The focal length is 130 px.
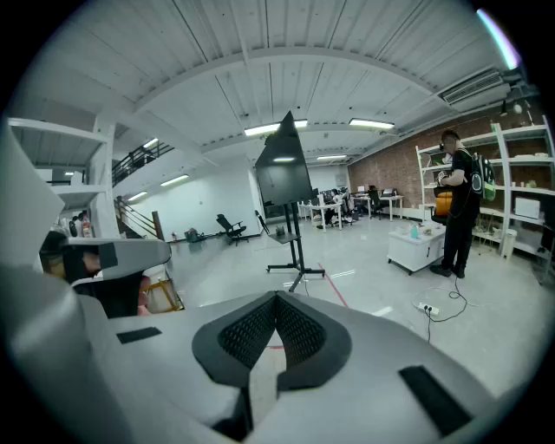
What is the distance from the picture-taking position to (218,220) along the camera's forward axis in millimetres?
3785

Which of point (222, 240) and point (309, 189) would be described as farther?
point (222, 240)

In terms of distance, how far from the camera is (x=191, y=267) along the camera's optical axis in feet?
8.343

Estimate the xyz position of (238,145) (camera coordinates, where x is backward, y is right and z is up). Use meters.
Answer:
(-3.206, -1.134, 2.313)

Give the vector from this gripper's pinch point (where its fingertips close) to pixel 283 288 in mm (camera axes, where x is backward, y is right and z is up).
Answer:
(-1442, 63, -702)

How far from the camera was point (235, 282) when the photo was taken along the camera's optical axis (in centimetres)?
184.0

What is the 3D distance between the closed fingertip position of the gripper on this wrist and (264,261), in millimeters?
2419

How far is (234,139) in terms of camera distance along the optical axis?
2.765 meters

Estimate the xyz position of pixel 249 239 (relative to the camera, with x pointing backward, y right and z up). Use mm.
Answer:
(-4266, -975, -394)

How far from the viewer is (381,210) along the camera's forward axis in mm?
4124

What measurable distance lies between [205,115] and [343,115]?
294.2cm

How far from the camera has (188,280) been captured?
199.0 centimetres

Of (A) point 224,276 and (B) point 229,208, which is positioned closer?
(A) point 224,276

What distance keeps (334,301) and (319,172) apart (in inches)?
232.81

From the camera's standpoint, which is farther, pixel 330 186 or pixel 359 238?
pixel 330 186

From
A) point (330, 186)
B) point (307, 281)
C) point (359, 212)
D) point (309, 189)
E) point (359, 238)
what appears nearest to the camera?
point (309, 189)

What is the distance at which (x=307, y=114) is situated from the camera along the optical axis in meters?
2.284

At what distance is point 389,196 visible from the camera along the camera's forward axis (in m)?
3.466

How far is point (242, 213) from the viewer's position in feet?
14.228

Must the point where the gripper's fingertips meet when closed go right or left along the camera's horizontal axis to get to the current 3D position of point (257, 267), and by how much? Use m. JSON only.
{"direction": "left", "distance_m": 0.356}

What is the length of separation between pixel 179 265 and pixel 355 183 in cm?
757.0

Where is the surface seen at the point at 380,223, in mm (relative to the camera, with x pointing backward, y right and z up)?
(-3460, 3151, 147)

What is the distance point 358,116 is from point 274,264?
3.859 metres

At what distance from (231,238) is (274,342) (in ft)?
12.621

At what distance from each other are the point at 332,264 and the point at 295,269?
0.582 meters

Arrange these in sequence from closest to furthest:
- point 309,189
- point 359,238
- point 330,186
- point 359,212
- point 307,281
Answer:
1. point 309,189
2. point 307,281
3. point 359,238
4. point 359,212
5. point 330,186

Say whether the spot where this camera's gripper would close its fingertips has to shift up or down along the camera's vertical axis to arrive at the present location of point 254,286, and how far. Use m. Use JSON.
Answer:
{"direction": "down", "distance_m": 0.746}
